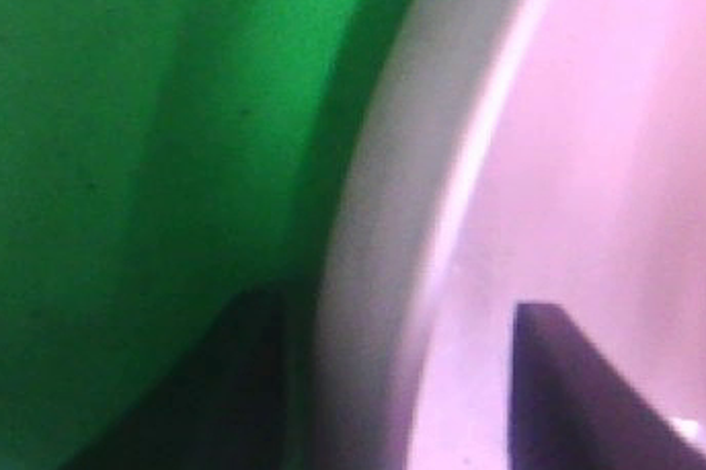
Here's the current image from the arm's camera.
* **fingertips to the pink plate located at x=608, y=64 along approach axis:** 0.028 m
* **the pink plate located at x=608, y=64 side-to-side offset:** 0.028 m right
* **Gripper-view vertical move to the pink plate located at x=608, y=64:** up
